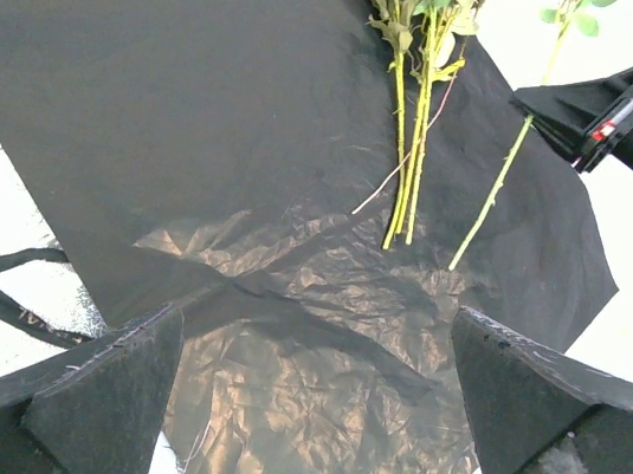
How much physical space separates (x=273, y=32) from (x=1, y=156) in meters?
0.265

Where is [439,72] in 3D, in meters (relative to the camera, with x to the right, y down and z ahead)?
(0.136, -0.181, 0.514)

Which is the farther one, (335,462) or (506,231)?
(506,231)

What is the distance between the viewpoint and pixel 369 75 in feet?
1.625

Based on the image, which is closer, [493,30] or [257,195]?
[257,195]

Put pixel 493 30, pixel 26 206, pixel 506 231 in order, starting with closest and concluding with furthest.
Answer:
1. pixel 26 206
2. pixel 506 231
3. pixel 493 30

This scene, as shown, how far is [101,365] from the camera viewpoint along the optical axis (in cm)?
9.4

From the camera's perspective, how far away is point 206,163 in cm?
37.9

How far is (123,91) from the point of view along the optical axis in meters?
0.365

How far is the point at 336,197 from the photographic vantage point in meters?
0.430

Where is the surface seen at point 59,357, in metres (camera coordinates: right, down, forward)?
(-0.054, 0.026, 0.096)

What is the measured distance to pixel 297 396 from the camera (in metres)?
0.355

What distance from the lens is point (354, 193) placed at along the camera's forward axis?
440 mm

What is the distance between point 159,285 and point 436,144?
33.2 cm

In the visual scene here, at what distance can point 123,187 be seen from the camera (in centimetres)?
34.3

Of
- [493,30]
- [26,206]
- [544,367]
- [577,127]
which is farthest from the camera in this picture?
[493,30]

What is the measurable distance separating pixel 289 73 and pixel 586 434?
0.425 m

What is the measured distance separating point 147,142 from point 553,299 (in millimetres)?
461

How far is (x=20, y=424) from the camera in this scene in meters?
0.069

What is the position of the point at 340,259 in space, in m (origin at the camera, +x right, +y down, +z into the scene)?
(0.021, 0.020, 0.412)

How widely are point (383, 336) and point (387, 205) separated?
129mm

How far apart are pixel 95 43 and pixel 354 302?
29.7cm
